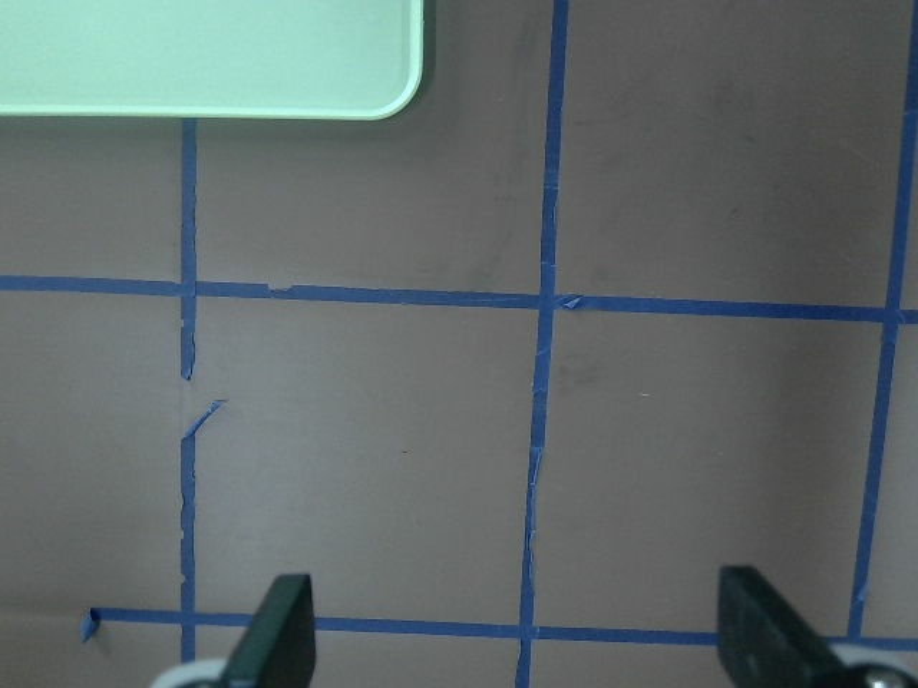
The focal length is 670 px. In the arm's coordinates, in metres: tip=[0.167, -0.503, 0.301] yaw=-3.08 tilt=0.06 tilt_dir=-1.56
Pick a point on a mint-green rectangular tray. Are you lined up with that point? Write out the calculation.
Mint-green rectangular tray: at (169, 58)
Going straight down, the gripper lands at: (482, 411)
Error right in the image: about -0.201 m
Error up in the image: about 0.239 m
Image right, in the arm's axes = (cos(yaw), sin(yaw)) = (cos(-3.08), sin(-3.08)) = (-0.998, -0.062)
Image up, in the arm's axes = (-sin(yaw), cos(yaw)) = (0.062, -0.998)
Move = error right * image right + error up * image up = -0.201 * (-0.998, -0.062) + 0.239 * (0.062, -0.998) = (0.215, -0.226) m
New position = tip + move = (0.167, -0.503) + (0.215, -0.226) = (0.382, -0.729) m
Length of the move = sqrt(0.215^2 + (-0.226)^2) = 0.312 m
Lined up (within 0.02 m)? 0.312 >= 0.02, so no
